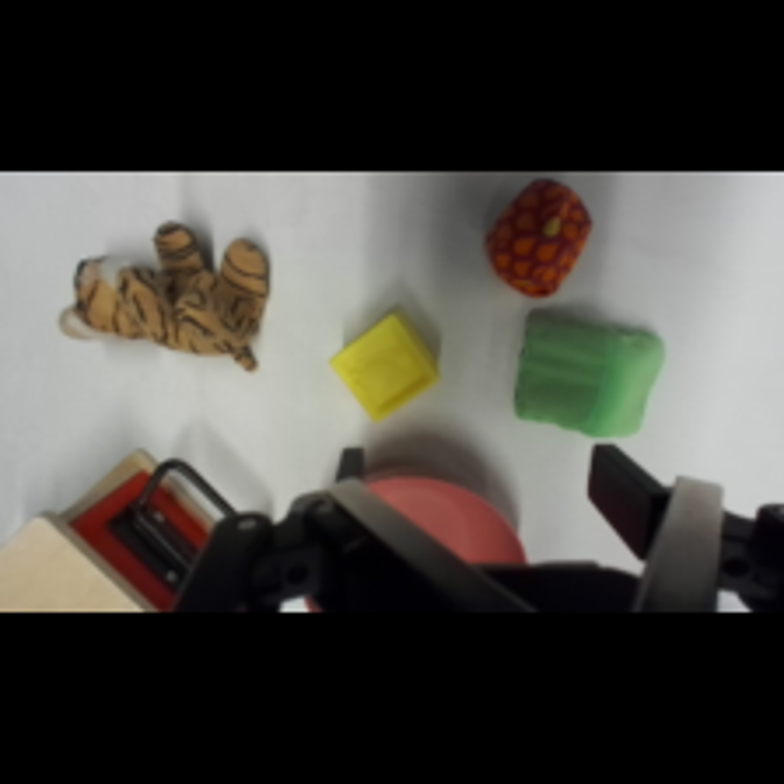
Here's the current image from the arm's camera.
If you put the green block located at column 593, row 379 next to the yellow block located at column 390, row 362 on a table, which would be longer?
the green block

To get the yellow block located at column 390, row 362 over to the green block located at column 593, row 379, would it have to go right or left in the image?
right

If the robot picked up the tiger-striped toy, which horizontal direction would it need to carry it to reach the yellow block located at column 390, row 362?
right

